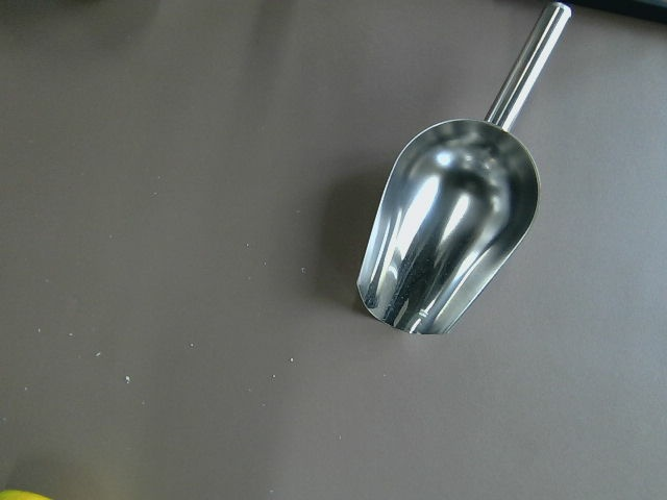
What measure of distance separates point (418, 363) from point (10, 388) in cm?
28.0

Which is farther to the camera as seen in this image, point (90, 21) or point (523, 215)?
point (90, 21)

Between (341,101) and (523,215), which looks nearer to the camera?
(523,215)

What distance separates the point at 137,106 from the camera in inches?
14.15

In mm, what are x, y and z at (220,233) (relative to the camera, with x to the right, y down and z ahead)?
(-82, -11, 346)

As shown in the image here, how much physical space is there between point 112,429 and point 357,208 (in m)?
0.227

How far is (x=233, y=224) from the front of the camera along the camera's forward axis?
0.347m

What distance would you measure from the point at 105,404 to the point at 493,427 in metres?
0.264

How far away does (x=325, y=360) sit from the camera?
33.3 centimetres

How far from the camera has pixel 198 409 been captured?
0.327 m

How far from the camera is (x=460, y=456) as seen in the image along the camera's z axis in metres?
0.324

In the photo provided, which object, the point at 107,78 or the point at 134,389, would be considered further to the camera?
the point at 107,78

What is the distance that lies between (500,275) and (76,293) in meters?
0.299

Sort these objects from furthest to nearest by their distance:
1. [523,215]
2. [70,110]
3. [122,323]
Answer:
1. [70,110]
2. [122,323]
3. [523,215]

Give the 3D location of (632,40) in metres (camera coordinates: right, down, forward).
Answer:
(0.230, -0.162, 0.371)

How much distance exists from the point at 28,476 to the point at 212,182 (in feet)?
0.764

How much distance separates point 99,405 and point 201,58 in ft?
0.855

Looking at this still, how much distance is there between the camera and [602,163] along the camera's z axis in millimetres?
356

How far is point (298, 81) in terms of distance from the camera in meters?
0.364

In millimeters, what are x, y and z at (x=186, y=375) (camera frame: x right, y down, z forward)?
(-102, 87, 330)

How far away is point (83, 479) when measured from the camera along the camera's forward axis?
1.049ft

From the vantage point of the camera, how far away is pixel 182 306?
0.338 meters

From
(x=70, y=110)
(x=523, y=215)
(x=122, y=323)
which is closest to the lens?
(x=523, y=215)
